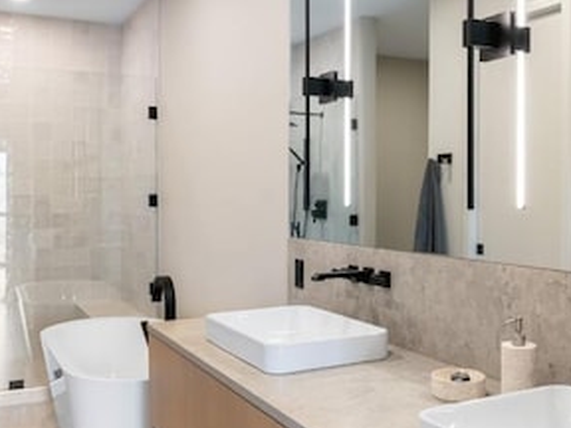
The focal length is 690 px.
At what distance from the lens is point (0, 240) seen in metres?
4.66

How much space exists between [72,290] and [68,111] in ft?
4.00

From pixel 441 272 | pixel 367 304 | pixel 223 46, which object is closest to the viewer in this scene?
pixel 441 272

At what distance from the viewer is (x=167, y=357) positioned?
2.37 meters

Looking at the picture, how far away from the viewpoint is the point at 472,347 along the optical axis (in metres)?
1.80

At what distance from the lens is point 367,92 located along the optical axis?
236cm

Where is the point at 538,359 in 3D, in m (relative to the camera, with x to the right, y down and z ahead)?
(0.59, 0.34, 1.56)

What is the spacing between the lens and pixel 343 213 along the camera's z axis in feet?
8.16

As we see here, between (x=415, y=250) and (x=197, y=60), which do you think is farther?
(x=197, y=60)

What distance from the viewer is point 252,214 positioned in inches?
124

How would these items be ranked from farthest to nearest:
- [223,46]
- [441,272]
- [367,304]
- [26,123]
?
1. [26,123]
2. [223,46]
3. [367,304]
4. [441,272]

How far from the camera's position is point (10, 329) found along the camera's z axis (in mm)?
4635

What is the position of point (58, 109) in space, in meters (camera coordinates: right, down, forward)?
(-1.53, -0.70, 4.86)

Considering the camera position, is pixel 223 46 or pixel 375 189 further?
pixel 223 46

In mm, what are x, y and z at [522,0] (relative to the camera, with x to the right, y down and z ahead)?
(591, -528, 1728)

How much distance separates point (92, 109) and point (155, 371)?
2.86m

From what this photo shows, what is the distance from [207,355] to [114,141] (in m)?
3.17

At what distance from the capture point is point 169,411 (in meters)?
2.35

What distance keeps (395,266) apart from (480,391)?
2.27 ft

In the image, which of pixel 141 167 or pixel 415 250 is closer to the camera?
pixel 415 250

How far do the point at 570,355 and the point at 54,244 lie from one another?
156 inches

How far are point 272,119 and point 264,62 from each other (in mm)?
264

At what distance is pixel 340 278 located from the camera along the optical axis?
236 cm
